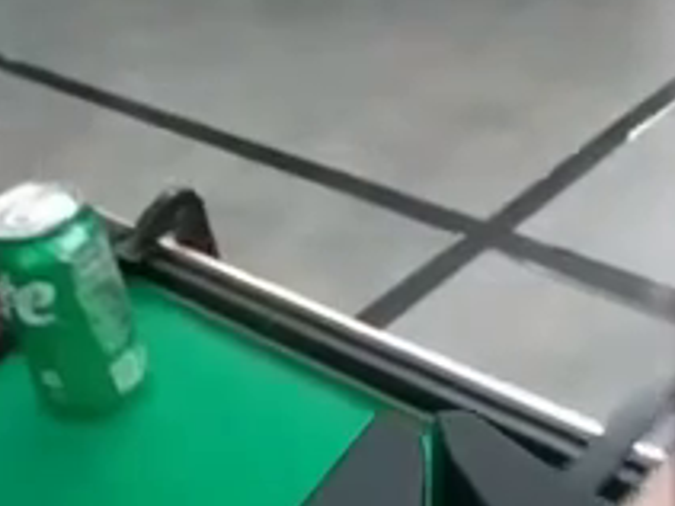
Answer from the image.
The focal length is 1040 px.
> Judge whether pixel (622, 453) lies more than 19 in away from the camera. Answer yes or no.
no
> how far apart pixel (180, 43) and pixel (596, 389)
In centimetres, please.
around 194.6 cm
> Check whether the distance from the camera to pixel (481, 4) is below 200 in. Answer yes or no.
yes
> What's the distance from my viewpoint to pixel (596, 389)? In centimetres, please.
around 171.7 cm
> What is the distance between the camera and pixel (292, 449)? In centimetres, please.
around 53.8 cm
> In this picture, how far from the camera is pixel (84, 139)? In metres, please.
around 2.761 m
